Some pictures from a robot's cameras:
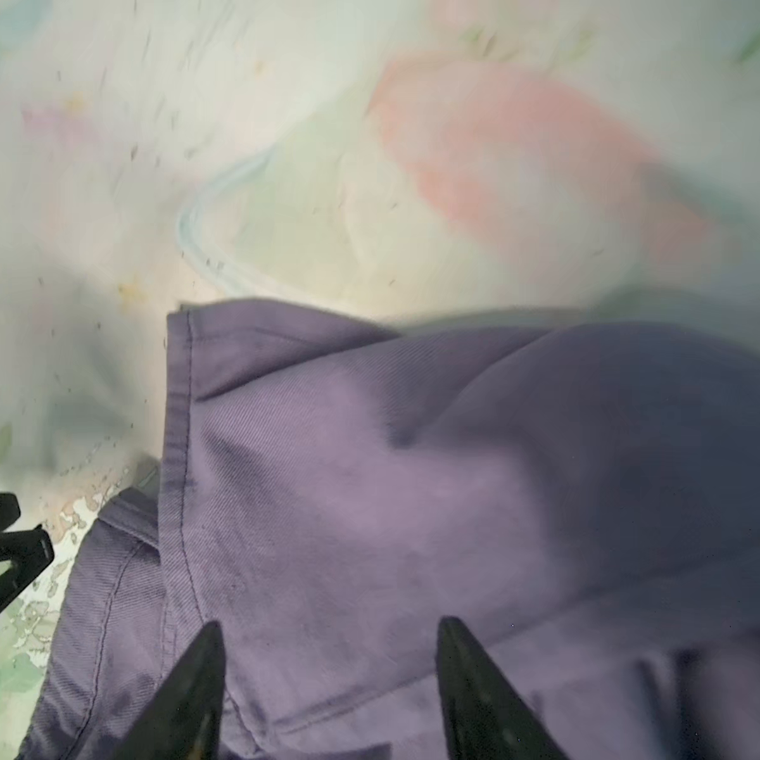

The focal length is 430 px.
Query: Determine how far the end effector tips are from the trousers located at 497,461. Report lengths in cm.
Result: 10 centimeters.
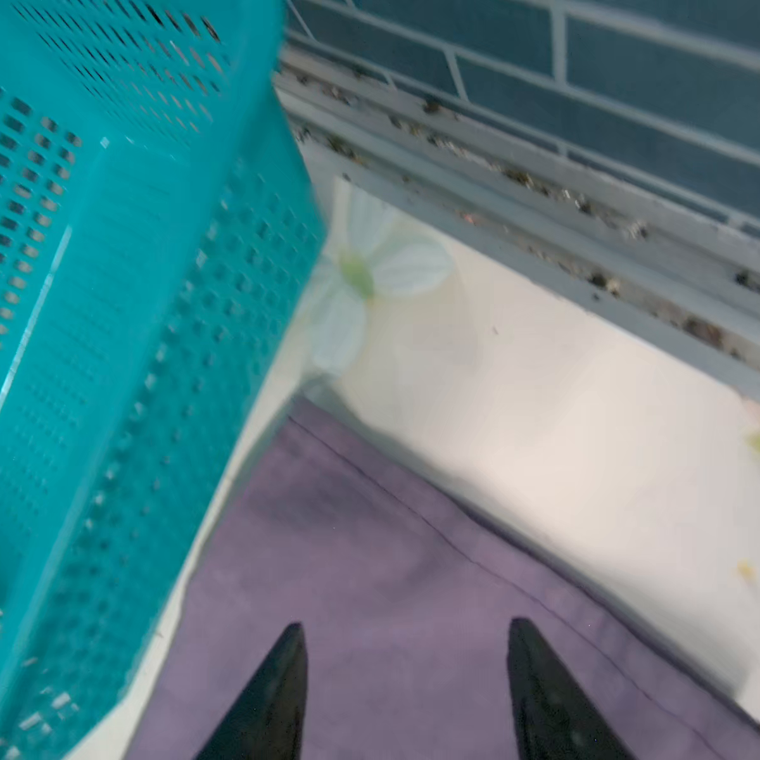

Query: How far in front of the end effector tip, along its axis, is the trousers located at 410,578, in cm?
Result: 8 centimeters.
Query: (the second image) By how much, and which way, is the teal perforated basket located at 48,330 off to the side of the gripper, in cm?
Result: Left by 24 centimeters.
